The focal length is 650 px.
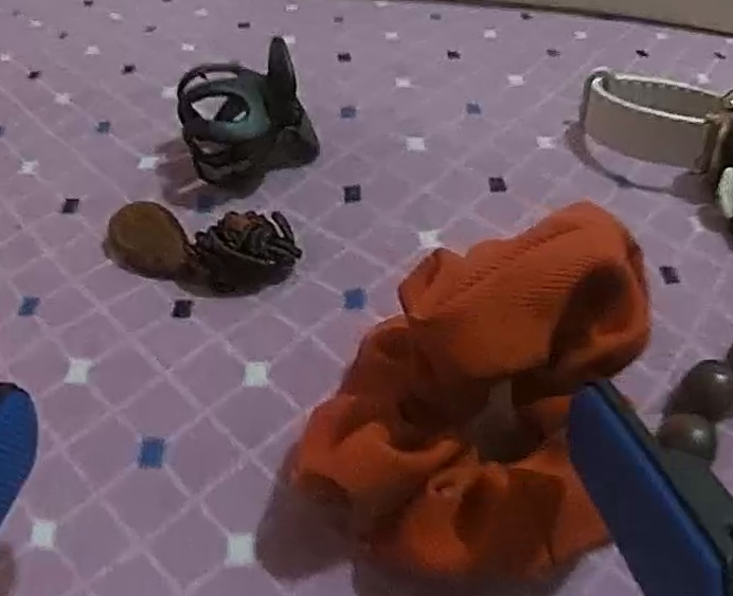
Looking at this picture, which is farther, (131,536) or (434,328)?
(131,536)

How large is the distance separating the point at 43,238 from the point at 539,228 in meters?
0.174

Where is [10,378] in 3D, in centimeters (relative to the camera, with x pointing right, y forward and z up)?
(-10.7, 17.8, -2.8)

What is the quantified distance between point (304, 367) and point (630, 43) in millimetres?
262

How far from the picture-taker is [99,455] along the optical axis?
0.546 feet

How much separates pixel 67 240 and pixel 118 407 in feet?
0.250

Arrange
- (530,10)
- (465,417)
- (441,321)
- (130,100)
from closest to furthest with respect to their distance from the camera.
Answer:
1. (441,321)
2. (465,417)
3. (130,100)
4. (530,10)

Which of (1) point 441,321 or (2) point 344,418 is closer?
(1) point 441,321

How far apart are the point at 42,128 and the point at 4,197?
0.048 m

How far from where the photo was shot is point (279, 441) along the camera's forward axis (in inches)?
6.75

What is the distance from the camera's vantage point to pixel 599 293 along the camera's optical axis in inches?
5.46

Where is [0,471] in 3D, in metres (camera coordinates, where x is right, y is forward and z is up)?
(-0.058, 0.093, -0.031)

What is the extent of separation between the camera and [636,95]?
10.17 inches

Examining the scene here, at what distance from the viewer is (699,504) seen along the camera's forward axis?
3.03 inches

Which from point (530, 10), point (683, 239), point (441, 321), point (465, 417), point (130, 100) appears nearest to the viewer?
point (441, 321)

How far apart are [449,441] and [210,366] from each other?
78 millimetres

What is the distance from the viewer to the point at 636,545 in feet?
0.289

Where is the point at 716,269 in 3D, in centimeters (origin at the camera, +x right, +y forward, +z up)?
(12.5, 20.9, 0.6)

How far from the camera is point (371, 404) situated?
0.499 feet

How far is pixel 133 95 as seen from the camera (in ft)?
0.919

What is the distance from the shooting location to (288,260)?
20.6cm

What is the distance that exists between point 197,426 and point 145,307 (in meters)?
0.047
